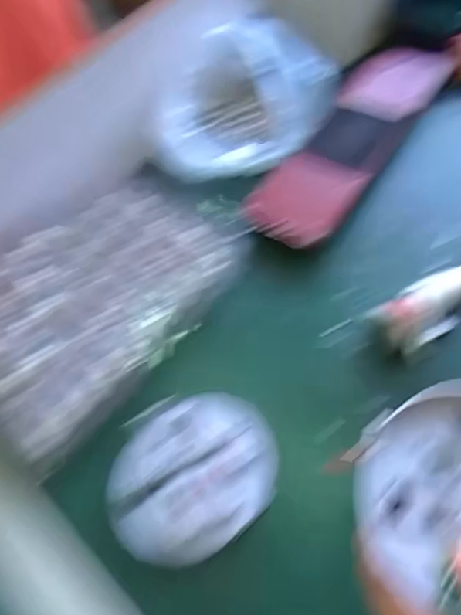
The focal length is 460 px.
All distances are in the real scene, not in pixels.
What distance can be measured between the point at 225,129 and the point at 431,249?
0.868 ft

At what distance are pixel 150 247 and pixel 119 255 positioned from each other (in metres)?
0.030

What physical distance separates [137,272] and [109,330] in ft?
0.199

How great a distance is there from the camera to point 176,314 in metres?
0.402

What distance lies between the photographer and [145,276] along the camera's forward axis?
1.370 ft

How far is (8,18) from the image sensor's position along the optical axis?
2.387 ft

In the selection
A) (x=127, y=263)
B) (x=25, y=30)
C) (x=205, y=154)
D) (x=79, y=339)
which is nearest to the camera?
(x=79, y=339)

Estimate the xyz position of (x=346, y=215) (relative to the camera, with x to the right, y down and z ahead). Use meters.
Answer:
(0.109, -0.087, 0.430)

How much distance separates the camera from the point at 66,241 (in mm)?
440

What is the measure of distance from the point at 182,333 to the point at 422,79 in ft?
1.287

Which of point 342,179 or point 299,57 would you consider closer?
point 342,179

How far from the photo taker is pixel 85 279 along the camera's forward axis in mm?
416

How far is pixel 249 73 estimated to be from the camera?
0.512m

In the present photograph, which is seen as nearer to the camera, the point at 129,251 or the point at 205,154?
the point at 129,251

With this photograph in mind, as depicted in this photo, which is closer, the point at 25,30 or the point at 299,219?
the point at 299,219

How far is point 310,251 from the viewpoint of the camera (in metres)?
0.414

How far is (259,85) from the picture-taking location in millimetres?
514

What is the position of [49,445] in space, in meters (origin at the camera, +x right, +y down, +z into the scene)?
(-0.139, 0.106, 0.355)

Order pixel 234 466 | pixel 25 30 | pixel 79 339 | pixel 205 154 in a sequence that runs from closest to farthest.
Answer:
1. pixel 234 466
2. pixel 79 339
3. pixel 205 154
4. pixel 25 30

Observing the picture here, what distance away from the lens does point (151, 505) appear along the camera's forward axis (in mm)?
316

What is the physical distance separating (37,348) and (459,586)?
1.054 ft

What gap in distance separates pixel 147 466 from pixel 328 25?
0.568 m

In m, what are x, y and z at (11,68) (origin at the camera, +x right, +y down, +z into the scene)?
(-0.404, -0.441, 0.848)
